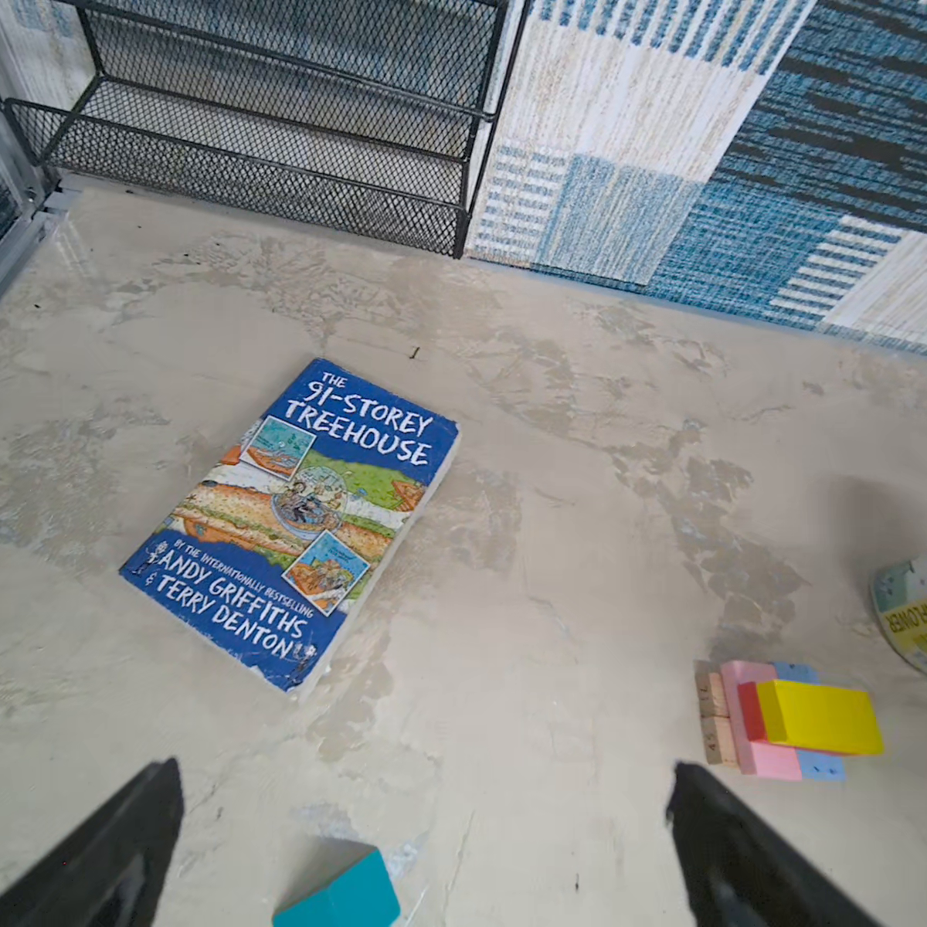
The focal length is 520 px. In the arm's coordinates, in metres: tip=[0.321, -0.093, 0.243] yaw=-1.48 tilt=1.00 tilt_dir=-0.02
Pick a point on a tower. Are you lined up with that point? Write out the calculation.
Tower: at (790, 723)
Going straight down, the gripper lands at: (353, 762)
Error right in the image ~ 0.235 m
Error up in the image ~ 0.016 m
Image right, in the arm's axes = (cos(yaw), sin(yaw)) = (cos(-1.48), sin(-1.48)) = (0.091, -0.996)
Image up, in the arm's axes = (-sin(yaw), cos(yaw)) = (0.996, 0.091)
Move = error right * image right + error up * image up = 0.235 * (0.091, -0.996) + 0.016 * (0.996, 0.091) = (0.037, -0.233) m
New position = tip + move = (0.321, -0.093) + (0.037, -0.233) = (0.358, -0.326) m
Distance to move = sqrt(0.037**2 + (-0.233)**2) = 0.236 m
Lined up (within 0.02 m)? 0.236 >= 0.02, so no
